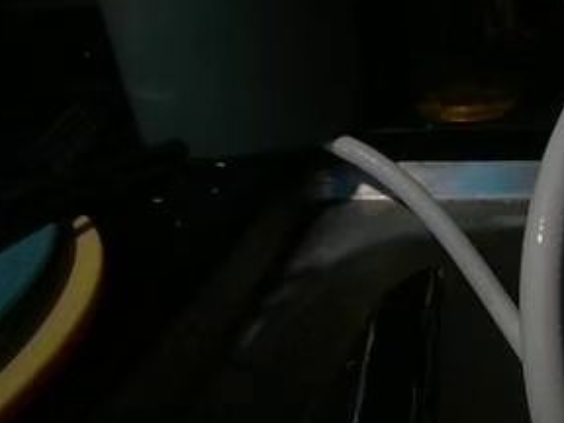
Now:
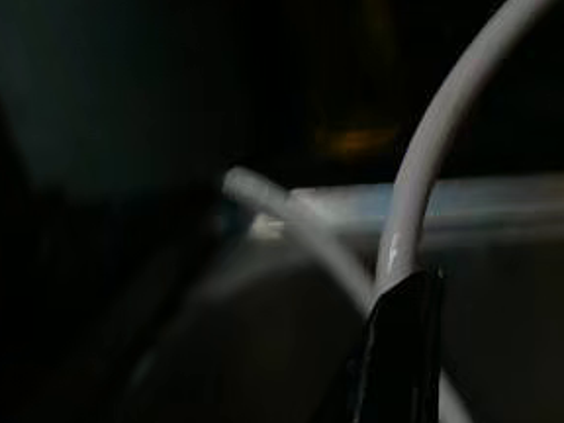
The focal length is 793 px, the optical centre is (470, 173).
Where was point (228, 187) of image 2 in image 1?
[335, 155]
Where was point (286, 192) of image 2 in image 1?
[394, 165]
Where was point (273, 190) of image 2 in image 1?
[380, 162]
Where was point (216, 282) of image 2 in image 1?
[323, 250]
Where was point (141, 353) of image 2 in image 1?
[251, 318]
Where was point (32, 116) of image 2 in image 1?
[148, 70]
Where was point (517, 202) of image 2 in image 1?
out of view
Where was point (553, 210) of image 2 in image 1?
out of view
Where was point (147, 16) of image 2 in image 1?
out of view
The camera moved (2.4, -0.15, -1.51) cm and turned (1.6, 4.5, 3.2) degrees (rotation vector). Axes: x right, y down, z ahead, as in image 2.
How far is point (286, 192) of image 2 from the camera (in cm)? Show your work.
Match in image 1: (394, 165)
Lens distortion: small
Corrected for the turn = (394, 165) rotated by (-1.6, -4.5, -3.2) degrees = (331, 193)
Shift in x = 331 - 286 = 45 px
Pixels from centre = 331 - 470 = -139 px
Depth = (focal length * move right - pixels from centre * move ahead) / shift = (793 * 2.4 - (-139) * (-1.51)) / 45 = (1903.2 - 209.89) / 45 = 1693.31 / 45 = 37.6 cm
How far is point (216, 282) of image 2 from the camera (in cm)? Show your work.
Match in image 1: (323, 250)
Lens distortion: small
Corrected for the turn = (323, 250) rotated by (-1.6, -4.5, -3.2) degrees = (262, 284)
Shift in x = 262 - 216 = 46 px
Pixels from centre = 262 - 470 = -208 px
Depth = (focal length * move right - pixels from centre * move ahead) / shift = (793 * 2.4 - (-208) * (-1.51)) / 46 = (1903.2 - 314.08) / 46 = 1589.12 / 46 = 34.5 cm
